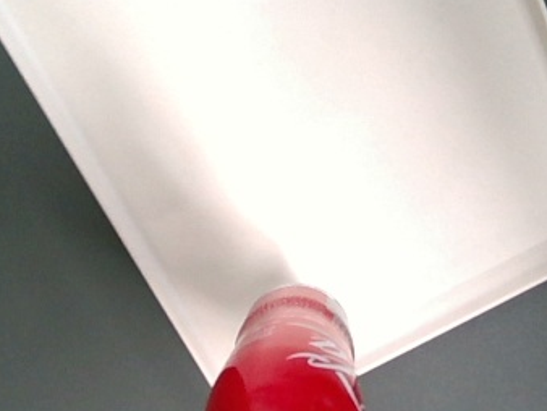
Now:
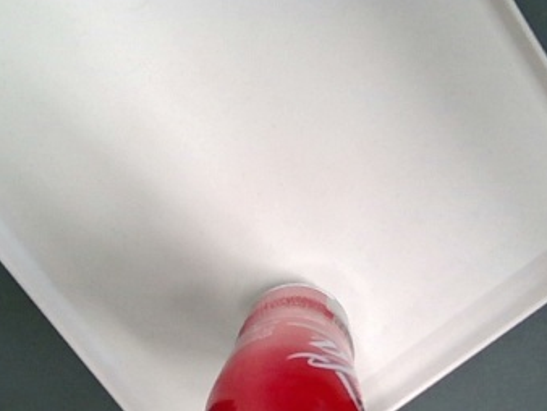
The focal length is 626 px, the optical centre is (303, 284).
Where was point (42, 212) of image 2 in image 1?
[127, 148]
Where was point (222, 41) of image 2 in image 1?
[300, 23]
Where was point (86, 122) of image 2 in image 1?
[175, 76]
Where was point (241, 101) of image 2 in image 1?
[309, 77]
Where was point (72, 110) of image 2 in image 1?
[164, 64]
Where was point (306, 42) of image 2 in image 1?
[371, 35]
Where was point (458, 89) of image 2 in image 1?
[493, 93]
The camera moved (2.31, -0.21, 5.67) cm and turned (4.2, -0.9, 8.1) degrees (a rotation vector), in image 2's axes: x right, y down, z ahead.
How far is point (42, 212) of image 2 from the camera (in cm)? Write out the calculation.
Match in image 1: (127, 148)
Lens distortion: small
Corrected for the turn = (127, 148) rotated by (-4.2, 0.9, -8.1) degrees = (126, 221)
Parallax in x = 126 - 42 = 84 px
Pixels from centre = 126 - 303 = -177 px
Depth = (focal length * move right - pixels from centre * move ahead) / parallax = (626 * 2.31 - (-177) * 5.67) / 84 = (1446.06 - (-1003.59)) / 84 = 2449.65 / 84 = 29.2 cm
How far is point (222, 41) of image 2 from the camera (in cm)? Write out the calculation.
Match in image 1: (300, 23)
Lens distortion: small
Corrected for the turn = (300, 23) rotated by (-4.2, 0.9, -8.1) degrees = (277, 78)
Parallax in x = 277 - 222 = 55 px
Pixels from centre = 277 - 303 = -26 px
Depth = (focal length * move right - pixels from centre * move ahead) / parallax = (626 * 2.31 - (-26) * 5.67) / 55 = (1446.06 - (-147.42)) / 55 = 1593.48 / 55 = 29.0 cm
